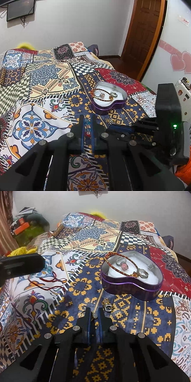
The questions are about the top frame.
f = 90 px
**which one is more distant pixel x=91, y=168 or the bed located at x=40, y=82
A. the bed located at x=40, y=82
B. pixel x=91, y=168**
A

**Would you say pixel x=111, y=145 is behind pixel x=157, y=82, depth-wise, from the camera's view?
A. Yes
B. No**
B

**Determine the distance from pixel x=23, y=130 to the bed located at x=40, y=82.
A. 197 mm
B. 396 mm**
A

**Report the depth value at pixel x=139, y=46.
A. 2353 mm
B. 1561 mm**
B

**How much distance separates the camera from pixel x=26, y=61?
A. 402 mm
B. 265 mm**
A

